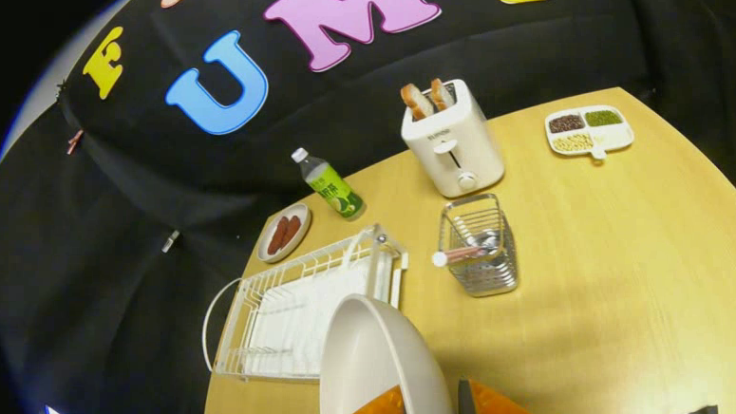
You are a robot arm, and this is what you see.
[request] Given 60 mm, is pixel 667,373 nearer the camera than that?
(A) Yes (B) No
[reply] B
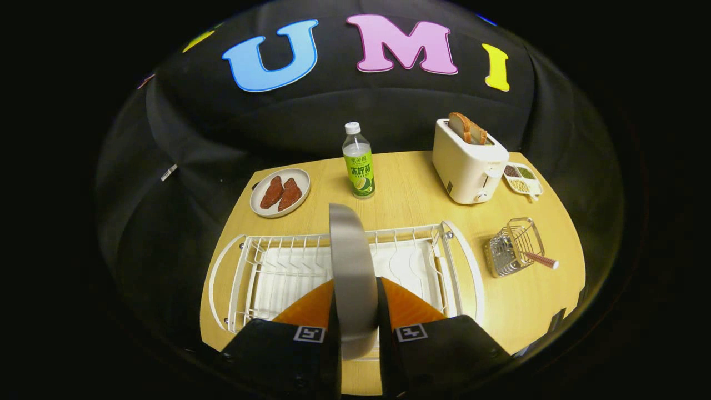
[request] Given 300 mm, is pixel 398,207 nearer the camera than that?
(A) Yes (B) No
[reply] B
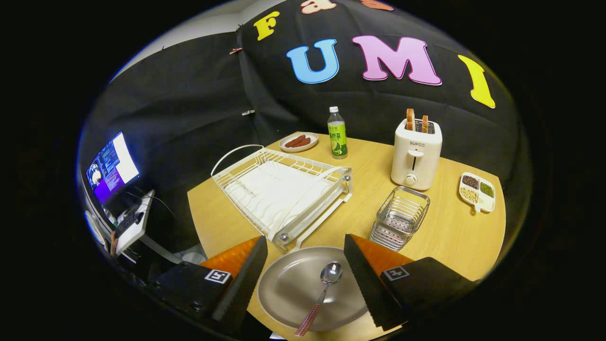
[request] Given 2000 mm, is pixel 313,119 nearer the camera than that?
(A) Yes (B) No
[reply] A
